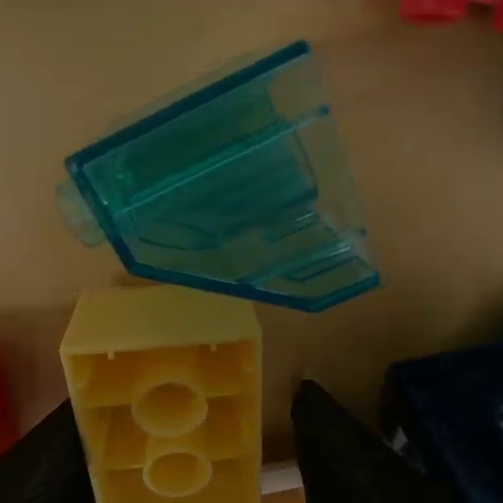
1. From the wrist cam's point of view, where is the yellow plastic block @ x=169, y=393 relative to the gripper's aim, horizontally and vertically? Use centimeters. A rough figure will do.
left by 1cm, up by 2cm
